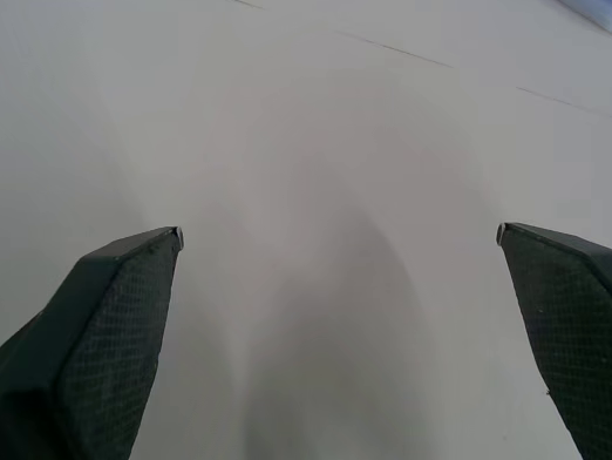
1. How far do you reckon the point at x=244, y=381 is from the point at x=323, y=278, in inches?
It comes to 1.4 inches.
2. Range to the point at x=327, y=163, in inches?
The point at x=327, y=163 sits about 6.3 inches away.
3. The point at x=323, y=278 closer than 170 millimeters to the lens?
yes
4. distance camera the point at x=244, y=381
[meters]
The depth is 0.111 meters.
